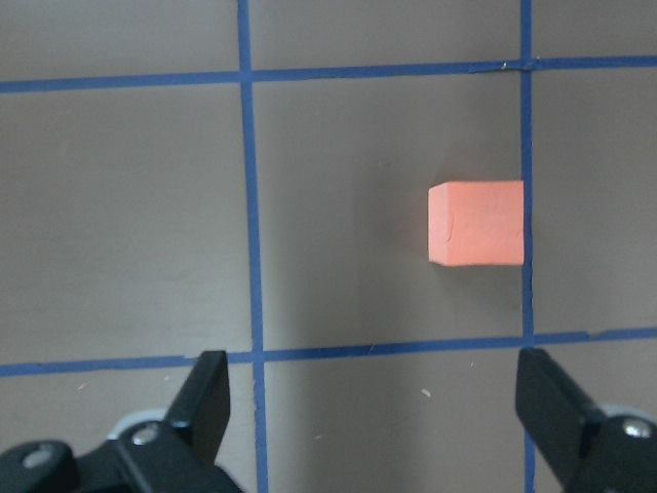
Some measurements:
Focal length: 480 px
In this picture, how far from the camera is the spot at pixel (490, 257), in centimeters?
35.5 centimeters
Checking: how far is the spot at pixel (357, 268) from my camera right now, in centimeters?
41.2 centimeters
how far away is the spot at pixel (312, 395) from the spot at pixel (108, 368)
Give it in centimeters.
17.5 centimeters
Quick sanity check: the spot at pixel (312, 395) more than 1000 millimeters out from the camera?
No
